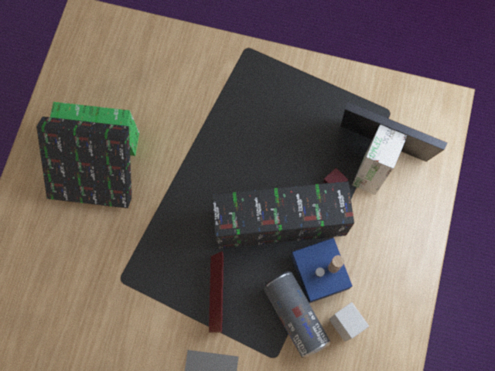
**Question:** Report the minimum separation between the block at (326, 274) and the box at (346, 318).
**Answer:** 1.0 inches

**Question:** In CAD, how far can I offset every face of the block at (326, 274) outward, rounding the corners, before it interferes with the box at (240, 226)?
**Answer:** 0.3 inches

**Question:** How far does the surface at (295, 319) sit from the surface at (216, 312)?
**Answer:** 5.1 inches

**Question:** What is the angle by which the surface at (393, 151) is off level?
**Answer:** 0 deg

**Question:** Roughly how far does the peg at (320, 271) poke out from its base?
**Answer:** 0.6 inches

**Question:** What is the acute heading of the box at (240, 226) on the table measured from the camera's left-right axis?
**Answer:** 6 deg

